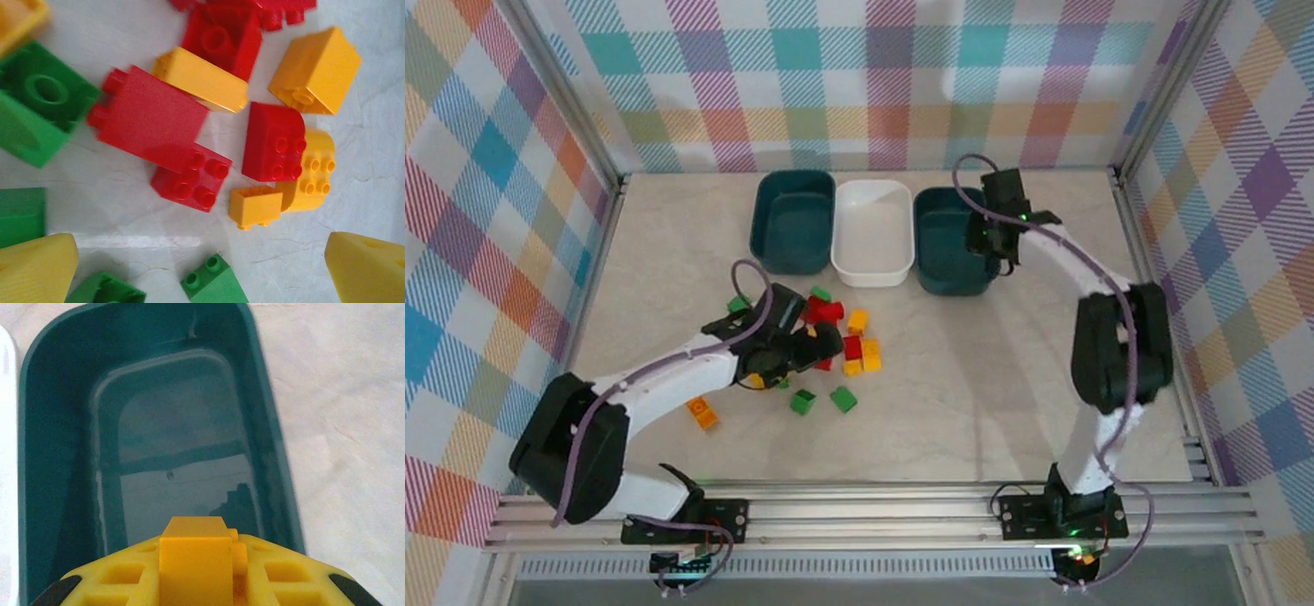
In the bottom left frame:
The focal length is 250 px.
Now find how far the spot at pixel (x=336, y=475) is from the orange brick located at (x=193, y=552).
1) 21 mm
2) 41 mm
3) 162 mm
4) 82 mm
3) 162 mm
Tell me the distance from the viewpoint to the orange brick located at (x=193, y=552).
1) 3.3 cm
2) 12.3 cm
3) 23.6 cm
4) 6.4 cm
4) 6.4 cm
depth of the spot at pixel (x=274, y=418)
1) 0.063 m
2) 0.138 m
2) 0.138 m
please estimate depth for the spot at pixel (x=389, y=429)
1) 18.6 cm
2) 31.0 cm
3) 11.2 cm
1) 18.6 cm
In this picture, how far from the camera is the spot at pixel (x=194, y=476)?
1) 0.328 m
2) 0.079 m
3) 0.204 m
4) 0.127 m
3) 0.204 m
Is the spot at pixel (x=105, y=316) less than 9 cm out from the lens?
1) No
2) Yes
1) No
